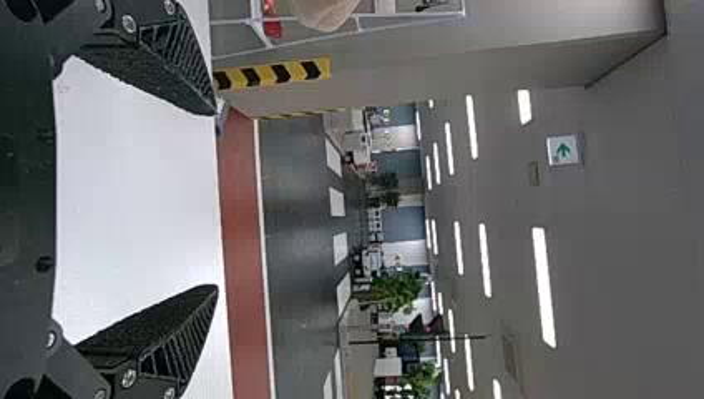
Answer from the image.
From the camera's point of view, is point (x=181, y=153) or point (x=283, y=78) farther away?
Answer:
point (x=283, y=78)
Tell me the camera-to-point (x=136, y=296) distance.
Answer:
40 centimetres
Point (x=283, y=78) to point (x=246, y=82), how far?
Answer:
24 centimetres
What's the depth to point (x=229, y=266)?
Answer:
256 centimetres
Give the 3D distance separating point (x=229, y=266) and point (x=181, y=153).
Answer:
222 centimetres
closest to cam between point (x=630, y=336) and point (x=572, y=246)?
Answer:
point (x=630, y=336)
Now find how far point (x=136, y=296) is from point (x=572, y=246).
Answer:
360 centimetres
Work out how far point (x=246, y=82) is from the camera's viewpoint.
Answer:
226 centimetres
